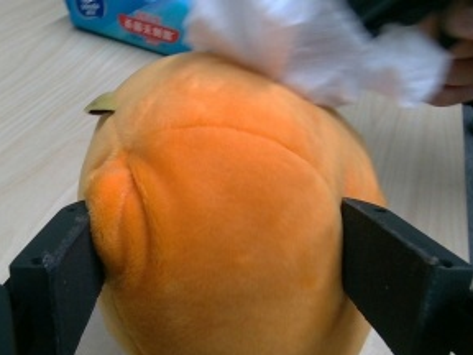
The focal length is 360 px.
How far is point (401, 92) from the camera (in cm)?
11.7
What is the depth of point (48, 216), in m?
0.206
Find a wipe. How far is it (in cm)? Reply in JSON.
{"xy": [309, 45], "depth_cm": 10.3}
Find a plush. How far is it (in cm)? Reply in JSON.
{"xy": [227, 230], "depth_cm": 7.9}
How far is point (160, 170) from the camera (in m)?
0.081
